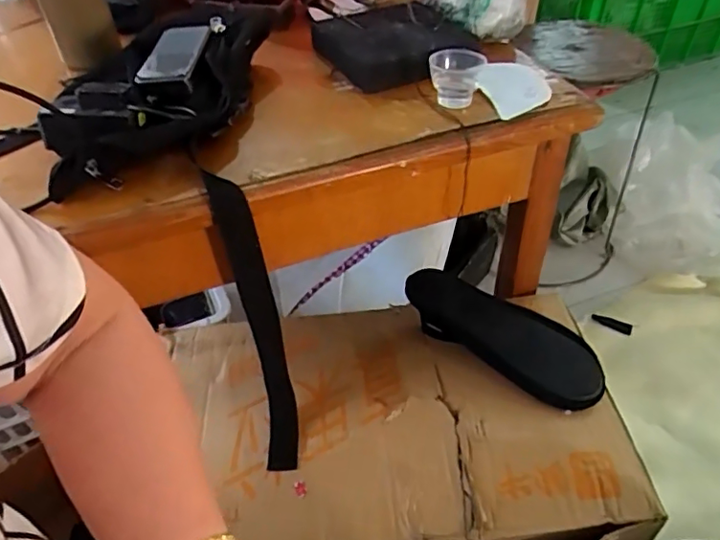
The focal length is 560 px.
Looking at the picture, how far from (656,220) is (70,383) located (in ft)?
3.813

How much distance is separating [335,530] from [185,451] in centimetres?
30.8

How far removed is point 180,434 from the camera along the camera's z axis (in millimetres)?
306

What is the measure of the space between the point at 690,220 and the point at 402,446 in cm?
88.7

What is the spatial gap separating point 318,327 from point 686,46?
173.7cm

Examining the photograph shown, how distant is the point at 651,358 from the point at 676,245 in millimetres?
320

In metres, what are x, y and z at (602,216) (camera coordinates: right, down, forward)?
(0.534, -0.117, 1.218)

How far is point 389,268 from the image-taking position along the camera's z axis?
1043 millimetres

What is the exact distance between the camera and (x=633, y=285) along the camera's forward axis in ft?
3.789

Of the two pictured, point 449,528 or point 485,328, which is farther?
point 485,328

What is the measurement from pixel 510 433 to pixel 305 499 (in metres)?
0.225

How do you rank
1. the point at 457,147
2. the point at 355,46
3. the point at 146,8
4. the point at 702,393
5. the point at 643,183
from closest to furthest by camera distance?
the point at 457,147 < the point at 355,46 < the point at 146,8 < the point at 702,393 < the point at 643,183

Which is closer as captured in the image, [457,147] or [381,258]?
[457,147]

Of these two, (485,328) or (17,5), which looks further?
(17,5)

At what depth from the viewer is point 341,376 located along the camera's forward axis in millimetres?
662

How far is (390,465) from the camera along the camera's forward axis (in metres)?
0.590

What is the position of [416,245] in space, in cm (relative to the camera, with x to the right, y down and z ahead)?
(10.5, -4.5, 102.7)

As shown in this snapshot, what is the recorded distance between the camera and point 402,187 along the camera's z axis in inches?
21.48

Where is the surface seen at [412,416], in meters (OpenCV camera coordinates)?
(0.058, 0.160, 0.617)

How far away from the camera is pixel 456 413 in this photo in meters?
0.624

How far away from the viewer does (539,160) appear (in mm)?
597

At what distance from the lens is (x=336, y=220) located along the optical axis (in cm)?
54.8

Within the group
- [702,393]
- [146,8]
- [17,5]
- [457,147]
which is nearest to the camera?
[457,147]
